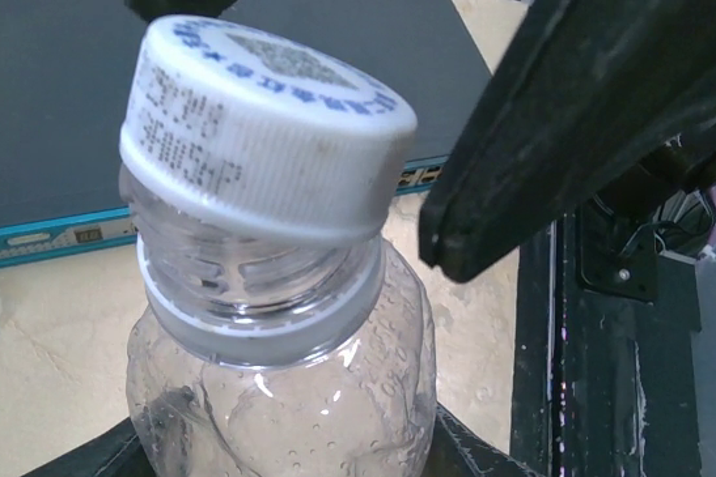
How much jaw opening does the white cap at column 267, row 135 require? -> Approx. 2.8 cm.
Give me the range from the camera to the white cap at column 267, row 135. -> Approx. 5.0 cm.
